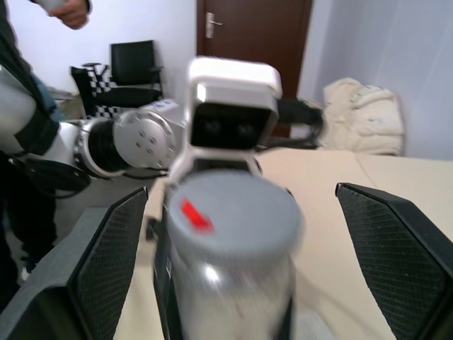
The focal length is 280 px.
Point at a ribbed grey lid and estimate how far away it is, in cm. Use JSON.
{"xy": [241, 212], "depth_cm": 8.7}
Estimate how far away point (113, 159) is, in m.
0.274
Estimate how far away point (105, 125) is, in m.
0.272
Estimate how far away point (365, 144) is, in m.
1.066
